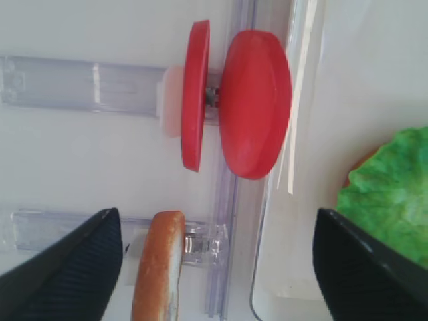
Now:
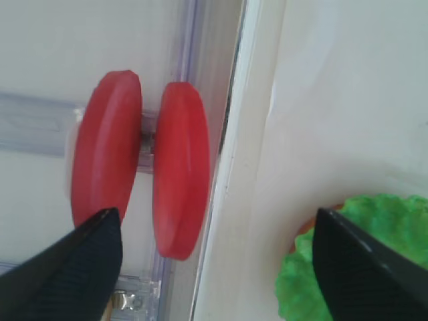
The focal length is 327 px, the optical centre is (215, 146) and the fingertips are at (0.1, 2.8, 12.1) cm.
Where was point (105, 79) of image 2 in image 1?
[195, 27]
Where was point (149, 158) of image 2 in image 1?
[213, 111]
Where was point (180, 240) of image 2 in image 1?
[263, 160]
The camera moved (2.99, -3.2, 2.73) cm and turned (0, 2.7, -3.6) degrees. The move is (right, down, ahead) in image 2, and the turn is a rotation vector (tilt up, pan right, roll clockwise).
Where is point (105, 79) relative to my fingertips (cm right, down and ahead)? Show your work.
Same point in image 1: (195, 27)
Lens distortion: small
Corrected for the turn = (195, 27) rotated by (0, -2.7, 3.6) degrees = (187, 25)
Parallax in x = 187 - 105 = 82 px
Pixels from centre = 187 - 215 = -28 px
Depth = (focal length * move right - pixels from centre * move ahead) / parallax = (327 * 2.99 - (-28) * 2.73) / 82 = (977.73 - (-76.44)) / 82 = 1054.17 / 82 = 12.9 cm
Right of the camera = (x - centre x) * depth / focal length = (105 - 215) * 12.9 / 327 = -4.3 cm
Down from the camera = (y - centre y) * depth / focal length = (79 - 146) * 12.9 / 327 = -2.6 cm
Offset = (right, down, depth) - fingertips = (-4.3, -2.6, 12.9) - (0.1, 2.8, 12.1) = (-4.4, -5.4, 0.8) cm
Between the fingers? no
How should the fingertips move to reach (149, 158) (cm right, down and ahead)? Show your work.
Same point in image 1: (213, 111)
Lens distortion: small
Corrected for the turn = (213, 111) rotated by (0, -2.7, 3.6) degrees = (200, 110)
Parallax in x = 200 - 149 = 51 px
Pixels from centre = 200 - 215 = -15 px
Depth = (focal length * move right - pixels from centre * move ahead) / parallax = (327 * 2.99 - (-15) * 2.73) / 51 = (977.73 - (-40.95)) / 51 = 1018.68 / 51 = 20.0 cm
Right of the camera = (x - centre x) * depth / focal length = (149 - 215) * 20.0 / 327 = -4.0 cm
Down from the camera = (y - centre y) * depth / focal length = (158 - 146) * 20.0 / 327 = 0.7 cm
Offset = (right, down, depth) - fingertips = (-4.0, 0.7, 20.0) - (0.1, 2.8, 12.1) = (-4.1, -2.1, 7.9) cm
Between the fingers? no
